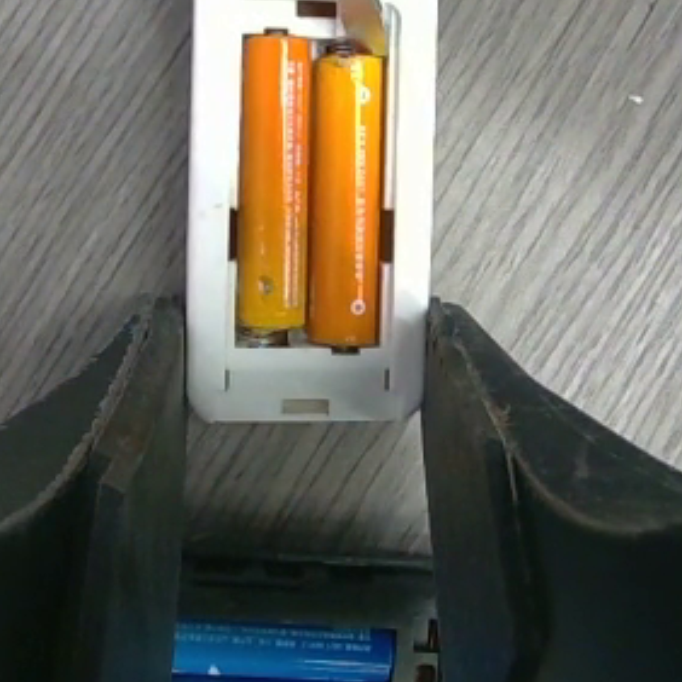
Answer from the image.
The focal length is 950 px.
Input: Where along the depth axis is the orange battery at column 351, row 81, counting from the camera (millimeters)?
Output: The orange battery at column 351, row 81 sits about 136 mm away.
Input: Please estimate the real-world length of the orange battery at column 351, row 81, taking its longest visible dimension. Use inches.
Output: I'd put the orange battery at column 351, row 81 at 1.7 in.
